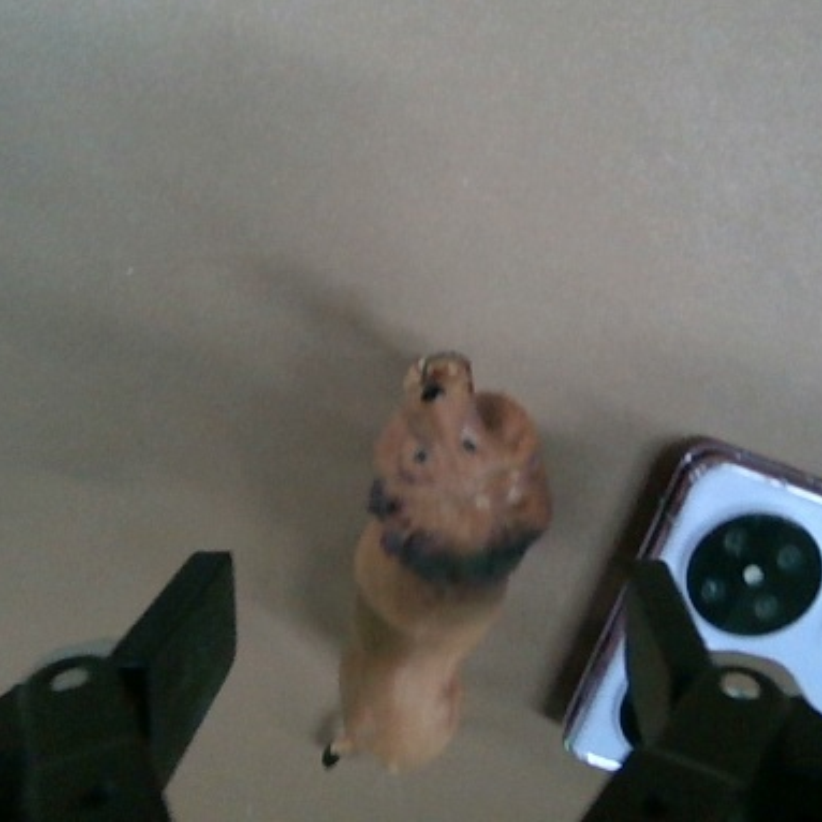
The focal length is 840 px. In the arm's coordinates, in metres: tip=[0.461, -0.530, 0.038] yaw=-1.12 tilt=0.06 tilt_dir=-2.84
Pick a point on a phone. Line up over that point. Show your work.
Phone: pixel (812, 576)
Where the gripper would land: (430, 630)
Offset right in the image ≈ 0.085 m
Offset up in the image ≈ -0.002 m
Image right, in the arm's axes = (cos(yaw), sin(yaw)) = (cos(-1.12), sin(-1.12)) = (0.436, -0.900)
Image up, in the arm's axes = (-sin(yaw), cos(yaw)) = (0.900, 0.436)
Move = offset right × image right + offset up × image up = 0.085 × (0.436, -0.900) + (-0.002) × (0.900, 0.436) = (0.035, -0.077) m
Target = tip + move = (0.461, -0.530) + (0.035, -0.077) = (0.496, -0.607) m
Length of the move = √(0.035² + (-0.077)²) = 0.085 m
Lined up before the move (within 0.02 m)? 0.085 ≥ 0.02, so no
